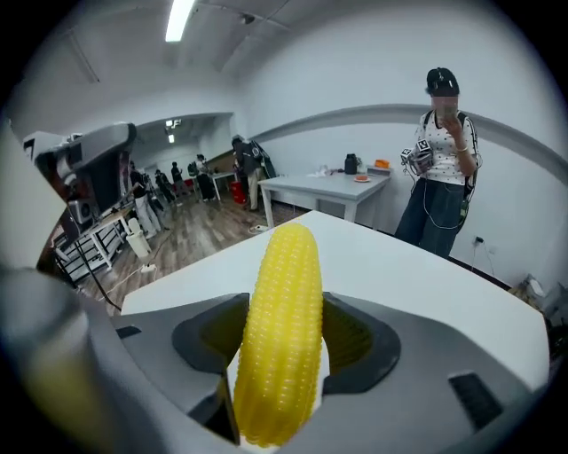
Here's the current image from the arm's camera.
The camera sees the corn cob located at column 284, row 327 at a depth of 0.073 meters.
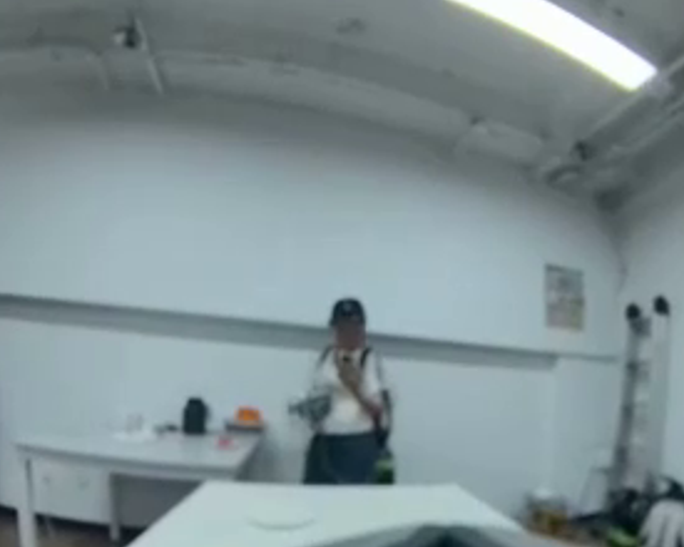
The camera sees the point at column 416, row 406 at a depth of 2.430 meters.
